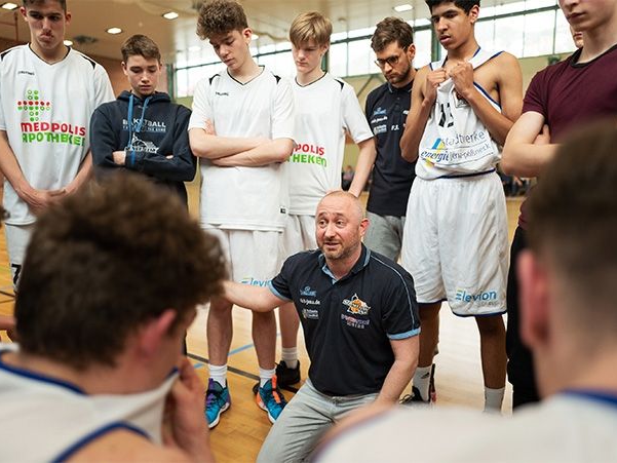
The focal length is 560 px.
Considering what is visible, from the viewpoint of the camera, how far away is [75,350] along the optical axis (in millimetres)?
871

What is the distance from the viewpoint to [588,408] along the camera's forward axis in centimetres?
60

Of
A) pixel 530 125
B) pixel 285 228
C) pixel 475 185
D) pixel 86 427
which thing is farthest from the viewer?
pixel 285 228

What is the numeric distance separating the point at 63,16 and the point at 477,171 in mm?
2348

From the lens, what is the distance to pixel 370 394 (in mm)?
2428

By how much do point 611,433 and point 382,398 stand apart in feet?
5.79

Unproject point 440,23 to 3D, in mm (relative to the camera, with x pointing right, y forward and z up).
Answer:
(662, 2823, 1042)

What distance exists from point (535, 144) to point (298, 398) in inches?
58.1

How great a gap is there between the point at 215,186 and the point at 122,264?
2215 mm

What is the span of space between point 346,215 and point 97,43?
17342 millimetres

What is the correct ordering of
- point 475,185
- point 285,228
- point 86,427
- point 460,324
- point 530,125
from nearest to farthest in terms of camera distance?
point 86,427, point 530,125, point 475,185, point 285,228, point 460,324

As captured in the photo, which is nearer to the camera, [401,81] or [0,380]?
[0,380]

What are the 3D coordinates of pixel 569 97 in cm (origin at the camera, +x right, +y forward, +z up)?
(99, 214, 51)

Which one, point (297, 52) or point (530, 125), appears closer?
point (530, 125)

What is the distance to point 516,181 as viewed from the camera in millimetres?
16921

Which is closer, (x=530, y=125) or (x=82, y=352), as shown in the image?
(x=82, y=352)

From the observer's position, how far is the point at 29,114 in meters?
3.05

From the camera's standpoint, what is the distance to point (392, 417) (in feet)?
2.31

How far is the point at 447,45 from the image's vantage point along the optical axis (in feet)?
9.39

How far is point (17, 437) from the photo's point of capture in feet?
2.46

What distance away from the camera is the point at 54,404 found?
2.63 ft

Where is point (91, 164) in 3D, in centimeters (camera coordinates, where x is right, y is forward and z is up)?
(-122, 317, 38)

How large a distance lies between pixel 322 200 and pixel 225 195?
686 millimetres
